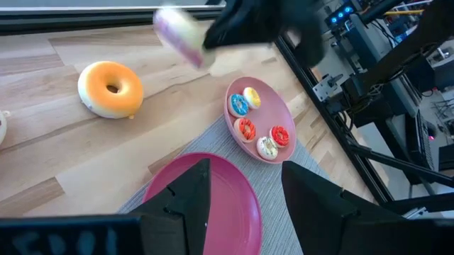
Q1. how to center the jaws on the pink plate at (234, 231)? left or right, up or down, how much
A1. Left by 2 millimetres, then down by 217 millimetres

Q2. How far must the end effector move forward until its tips are level with the blue-iced donut at (238, 108)?
A2. 336 millimetres

Q3. How far do you have to raise or lower the gripper, in its own frame, to point straight at the orange donut at (109, 84)?
A3. Up by 6 millimetres

Q4. How far is the red-iced donut at (278, 132) beyond where the jaws currently end, along the gripper axis?
A4. 368 millimetres

Q5. if the hand moves 96 millimetres straight ahead, does it still fall short of the pink plate at (234, 231)
A5. Yes

